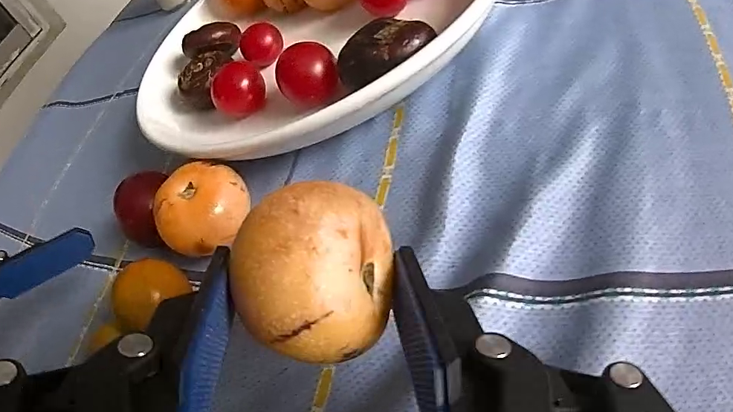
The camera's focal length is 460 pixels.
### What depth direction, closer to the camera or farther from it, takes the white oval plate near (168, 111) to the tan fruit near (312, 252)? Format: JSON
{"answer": "closer"}

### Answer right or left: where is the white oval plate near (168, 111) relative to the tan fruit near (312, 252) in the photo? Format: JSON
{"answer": "left"}

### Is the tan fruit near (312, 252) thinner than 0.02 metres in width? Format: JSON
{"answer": false}

